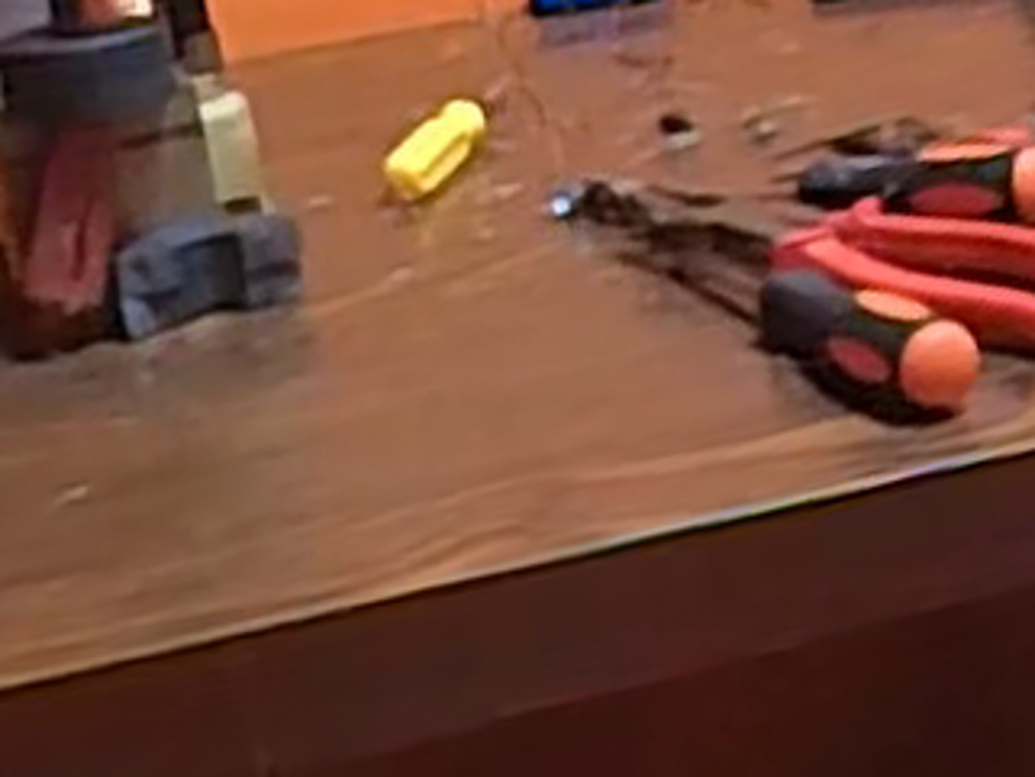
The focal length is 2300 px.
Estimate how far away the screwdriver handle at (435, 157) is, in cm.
90.4
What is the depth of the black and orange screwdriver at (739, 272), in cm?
71.6
